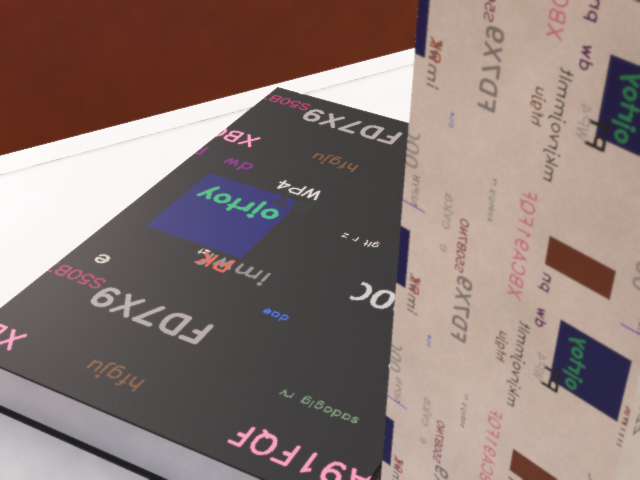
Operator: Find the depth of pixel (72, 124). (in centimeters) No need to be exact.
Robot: ~109 cm
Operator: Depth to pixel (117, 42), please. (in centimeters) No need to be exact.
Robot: ~108 cm
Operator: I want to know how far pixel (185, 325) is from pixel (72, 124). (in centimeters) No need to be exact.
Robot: ~78 cm
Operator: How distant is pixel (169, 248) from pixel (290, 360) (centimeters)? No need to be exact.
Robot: ~7 cm
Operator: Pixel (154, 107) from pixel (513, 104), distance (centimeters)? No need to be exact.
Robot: ~98 cm
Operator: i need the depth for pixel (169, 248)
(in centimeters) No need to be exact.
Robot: ~39 cm
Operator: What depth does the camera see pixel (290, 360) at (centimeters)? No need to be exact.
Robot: ~34 cm
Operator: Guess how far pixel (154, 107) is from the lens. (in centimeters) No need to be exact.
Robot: ~115 cm
